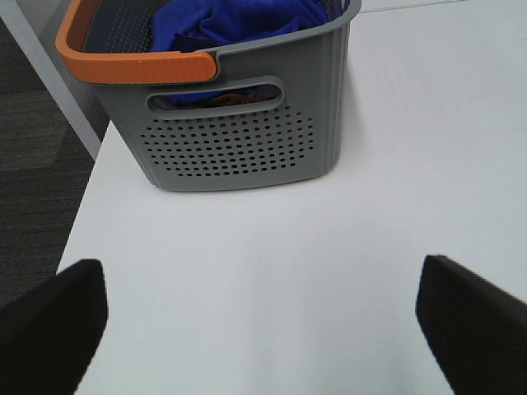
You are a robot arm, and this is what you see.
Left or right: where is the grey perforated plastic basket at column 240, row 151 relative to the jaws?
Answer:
I'm going with left.
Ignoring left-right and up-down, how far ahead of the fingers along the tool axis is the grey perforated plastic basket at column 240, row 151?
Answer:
293 mm forward.
